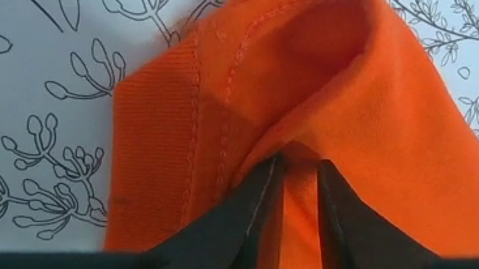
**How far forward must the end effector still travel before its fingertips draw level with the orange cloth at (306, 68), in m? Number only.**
0.015

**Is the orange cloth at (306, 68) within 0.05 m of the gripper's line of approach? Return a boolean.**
true

